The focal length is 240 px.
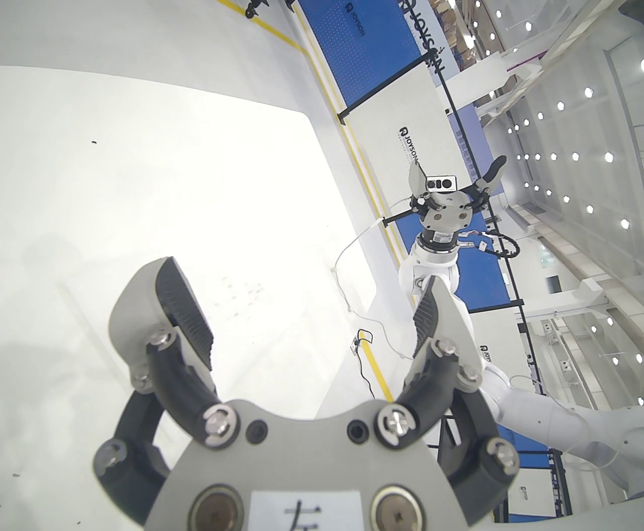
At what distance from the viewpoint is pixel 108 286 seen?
236mm

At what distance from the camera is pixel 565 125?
3947mm

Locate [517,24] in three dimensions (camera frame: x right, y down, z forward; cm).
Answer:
(340.3, -401.8, 345.9)

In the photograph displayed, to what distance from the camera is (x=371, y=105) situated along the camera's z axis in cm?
260.7

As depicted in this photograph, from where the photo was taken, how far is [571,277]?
13.821 ft

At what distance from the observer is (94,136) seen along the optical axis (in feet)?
0.831

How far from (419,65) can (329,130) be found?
1.066 metres

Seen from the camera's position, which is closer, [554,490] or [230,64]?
[230,64]

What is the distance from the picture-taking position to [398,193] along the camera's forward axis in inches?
107.37

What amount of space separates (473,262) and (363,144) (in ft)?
5.919

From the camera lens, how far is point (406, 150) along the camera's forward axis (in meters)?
2.539

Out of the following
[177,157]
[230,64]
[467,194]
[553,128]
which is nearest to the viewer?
[177,157]

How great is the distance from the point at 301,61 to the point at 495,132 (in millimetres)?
4978

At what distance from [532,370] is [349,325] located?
3.121 meters

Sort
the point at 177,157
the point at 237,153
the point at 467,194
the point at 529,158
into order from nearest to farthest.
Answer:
the point at 177,157, the point at 467,194, the point at 237,153, the point at 529,158

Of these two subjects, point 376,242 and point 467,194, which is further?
point 376,242

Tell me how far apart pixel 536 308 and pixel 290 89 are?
5229 mm

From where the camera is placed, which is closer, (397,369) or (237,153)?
(237,153)

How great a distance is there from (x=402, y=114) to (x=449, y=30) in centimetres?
279.4

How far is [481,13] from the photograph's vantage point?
381.8cm

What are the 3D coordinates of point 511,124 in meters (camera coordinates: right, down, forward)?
(4.283, -3.047, 4.900)

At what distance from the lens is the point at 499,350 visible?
2590 millimetres

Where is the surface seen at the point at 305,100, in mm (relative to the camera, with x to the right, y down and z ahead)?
(-79, -1607, 2299)
